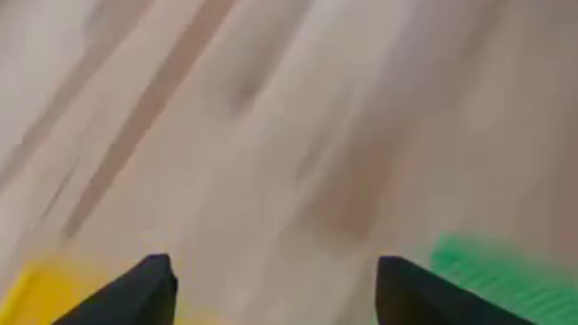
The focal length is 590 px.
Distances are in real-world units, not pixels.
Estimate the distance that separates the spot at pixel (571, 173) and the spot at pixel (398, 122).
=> 11cm.
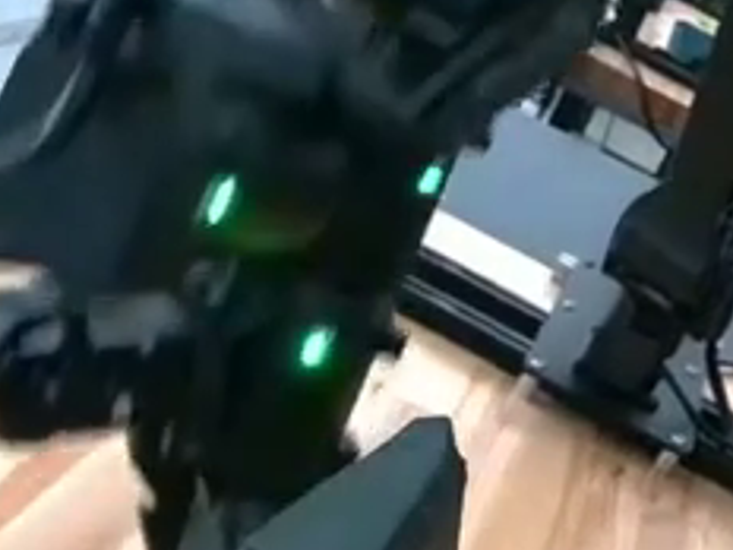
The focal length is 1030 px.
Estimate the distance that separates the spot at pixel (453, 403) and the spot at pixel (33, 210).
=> 42cm.
